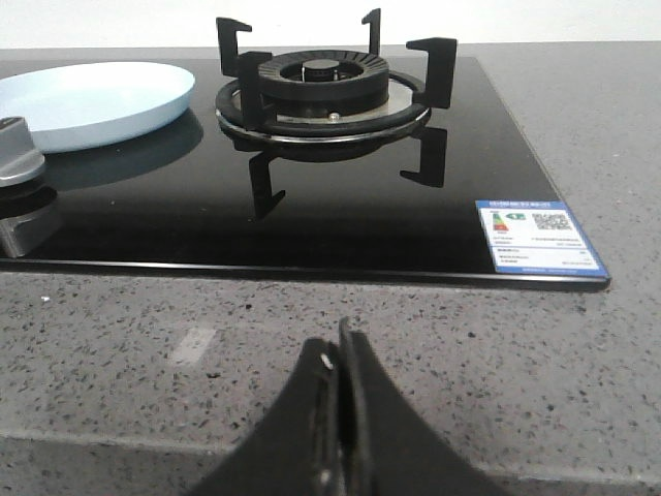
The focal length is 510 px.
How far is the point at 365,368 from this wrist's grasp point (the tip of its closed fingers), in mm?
23

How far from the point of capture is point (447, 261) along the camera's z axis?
22.9cm

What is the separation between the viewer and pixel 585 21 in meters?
0.64

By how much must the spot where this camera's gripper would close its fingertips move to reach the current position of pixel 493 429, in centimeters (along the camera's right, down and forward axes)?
(5.0, 2.9, 4.6)

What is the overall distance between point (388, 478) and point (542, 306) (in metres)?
0.17

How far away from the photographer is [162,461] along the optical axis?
0.16m

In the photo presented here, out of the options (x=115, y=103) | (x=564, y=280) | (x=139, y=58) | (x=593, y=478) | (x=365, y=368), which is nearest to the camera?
(x=365, y=368)

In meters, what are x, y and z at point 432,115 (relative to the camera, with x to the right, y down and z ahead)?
(0.083, -0.096, 0.404)

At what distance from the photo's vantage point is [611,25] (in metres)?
0.64

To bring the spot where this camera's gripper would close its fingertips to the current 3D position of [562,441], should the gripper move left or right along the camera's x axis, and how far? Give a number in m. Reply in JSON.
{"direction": "right", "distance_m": 0.069}

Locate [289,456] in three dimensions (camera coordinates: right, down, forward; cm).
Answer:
(-0.5, 3.0, 7.0)

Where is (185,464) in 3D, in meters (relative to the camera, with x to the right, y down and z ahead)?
(-0.043, 0.070, 0.156)

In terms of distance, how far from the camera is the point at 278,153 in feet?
1.13

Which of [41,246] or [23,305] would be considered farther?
[41,246]

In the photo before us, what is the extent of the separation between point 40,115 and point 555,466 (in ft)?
1.44

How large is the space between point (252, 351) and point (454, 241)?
110 mm

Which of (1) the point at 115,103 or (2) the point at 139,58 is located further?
(2) the point at 139,58

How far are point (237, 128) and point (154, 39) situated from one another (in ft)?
1.35

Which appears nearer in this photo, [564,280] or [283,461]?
[283,461]

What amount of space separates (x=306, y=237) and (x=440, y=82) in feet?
0.62

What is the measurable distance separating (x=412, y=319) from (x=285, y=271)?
0.201ft

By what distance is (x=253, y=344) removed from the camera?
19.7cm

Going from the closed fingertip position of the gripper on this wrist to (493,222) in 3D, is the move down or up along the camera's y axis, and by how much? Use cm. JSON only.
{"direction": "up", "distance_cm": 3.9}

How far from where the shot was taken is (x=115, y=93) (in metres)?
0.45

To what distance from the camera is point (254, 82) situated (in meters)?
0.34

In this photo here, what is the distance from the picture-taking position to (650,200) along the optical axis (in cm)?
28.6

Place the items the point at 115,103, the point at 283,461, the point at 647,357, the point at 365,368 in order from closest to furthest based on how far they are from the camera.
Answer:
1. the point at 283,461
2. the point at 365,368
3. the point at 647,357
4. the point at 115,103
